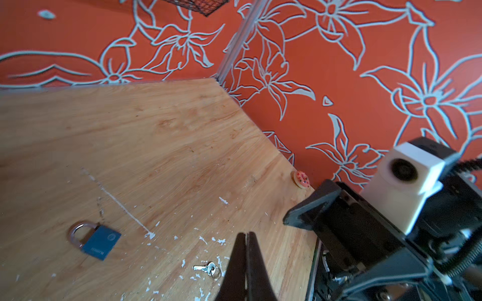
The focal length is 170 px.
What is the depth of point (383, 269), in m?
0.134
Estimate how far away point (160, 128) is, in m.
0.460
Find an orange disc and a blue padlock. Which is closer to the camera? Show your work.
Orange disc: at (301, 179), depth ≈ 65.5 cm
Blue padlock: at (98, 242), depth ≈ 25.9 cm
Comparison: 25.9 < 65.5
Closer: blue padlock
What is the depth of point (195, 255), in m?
0.332
